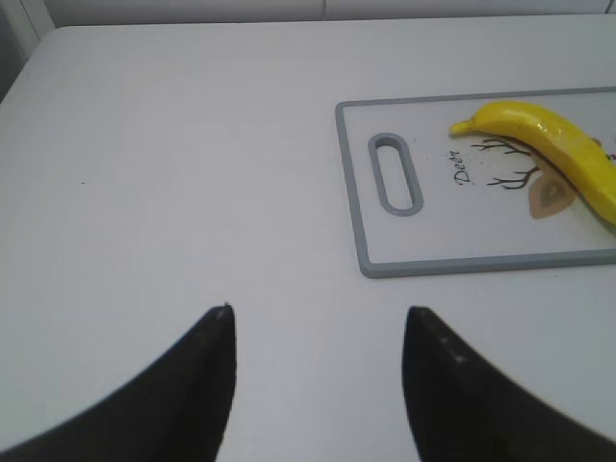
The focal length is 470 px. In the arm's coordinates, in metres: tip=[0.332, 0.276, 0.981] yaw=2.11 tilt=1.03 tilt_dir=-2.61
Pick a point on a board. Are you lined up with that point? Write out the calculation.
Board: at (462, 246)
Going straight down, the gripper lands: below the picture
Gap right in the picture ≈ 0.128 m
Gap up in the picture ≈ 0.183 m
Picture right, in the arm's axes = (cos(yaw), sin(yaw)) = (cos(2.11), sin(2.11)) = (-0.513, 0.858)
Picture up, in the arm's axes = (-sin(yaw), cos(yaw)) = (-0.858, -0.513)
Move = gap right · picture right + gap up · picture up = 0.128 · (-0.513, 0.858) + 0.183 · (-0.858, -0.513) = (-0.223, 0.016) m
New position = tip + move = (0.332, 0.276) + (-0.223, 0.016) = (0.109, 0.292) m
Length of the move = √((-0.223)² + 0.016²) = 0.224 m
Lined up (within 0.02 m)? 0.224 ≥ 0.02, so no
